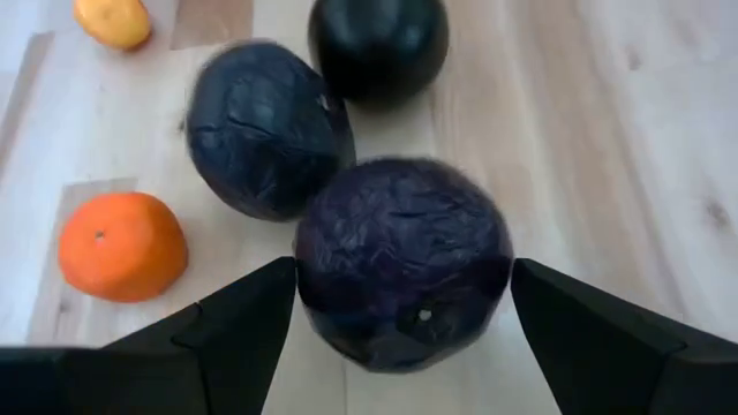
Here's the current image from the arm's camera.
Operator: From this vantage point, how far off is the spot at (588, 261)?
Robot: It's about 14.2 cm away.
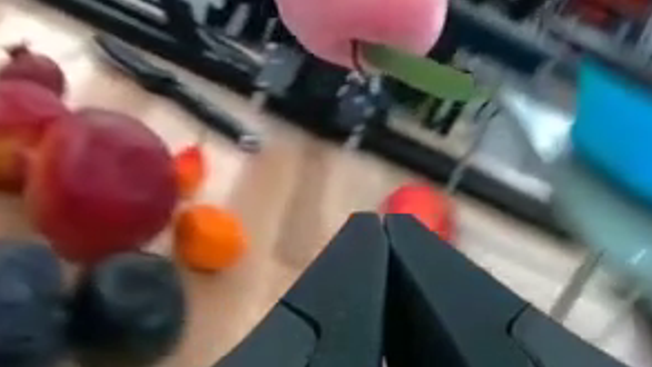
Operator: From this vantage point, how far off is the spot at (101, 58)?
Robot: It's about 66.7 cm away.
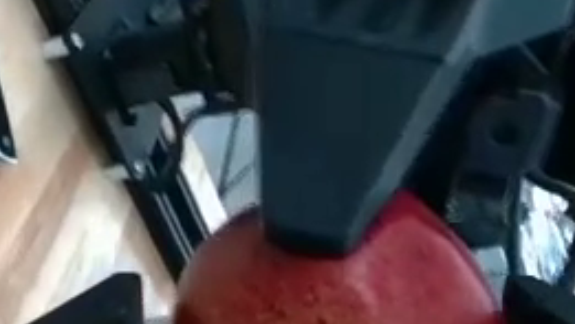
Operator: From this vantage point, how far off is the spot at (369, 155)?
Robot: It's about 9.3 cm away.
